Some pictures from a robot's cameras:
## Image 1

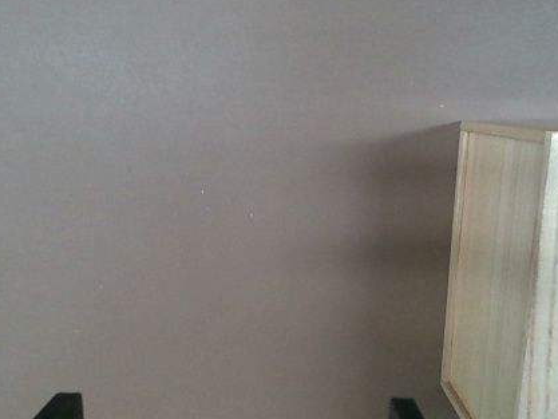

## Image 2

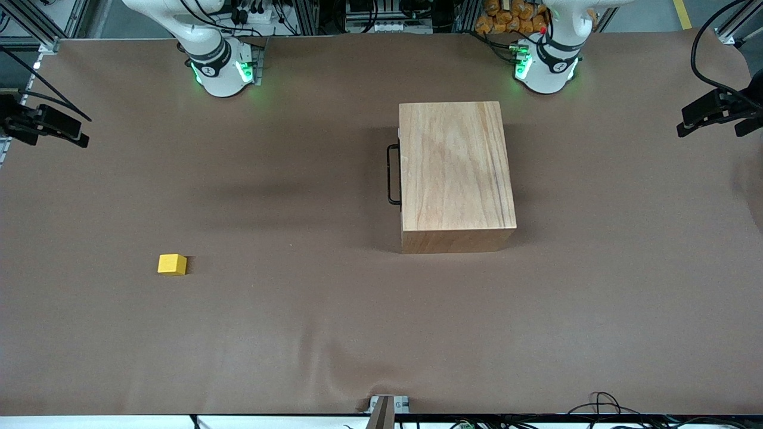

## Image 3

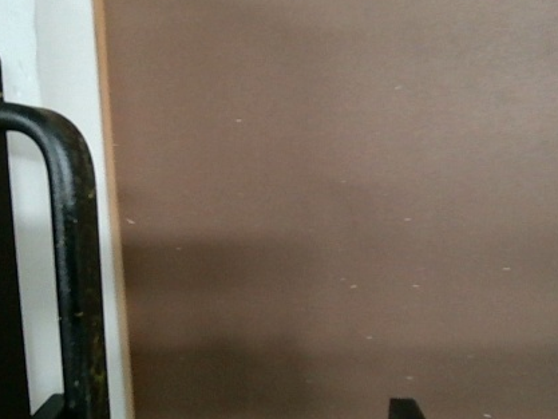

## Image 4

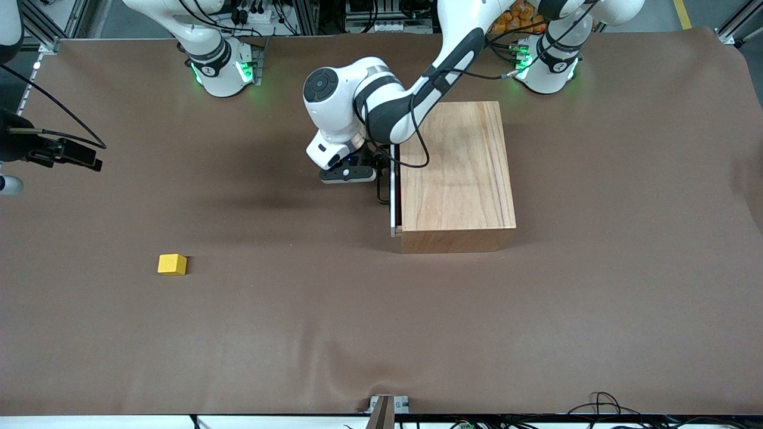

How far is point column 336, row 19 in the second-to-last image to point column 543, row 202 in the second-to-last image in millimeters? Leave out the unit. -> 140
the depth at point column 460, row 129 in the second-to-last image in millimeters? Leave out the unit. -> 264
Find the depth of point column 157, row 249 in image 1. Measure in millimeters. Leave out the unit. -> 646
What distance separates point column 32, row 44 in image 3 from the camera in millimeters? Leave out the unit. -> 175
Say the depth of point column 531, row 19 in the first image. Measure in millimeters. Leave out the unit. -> 598
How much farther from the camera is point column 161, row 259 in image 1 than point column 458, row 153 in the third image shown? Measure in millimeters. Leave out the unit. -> 383
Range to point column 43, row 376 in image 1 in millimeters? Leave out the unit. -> 678
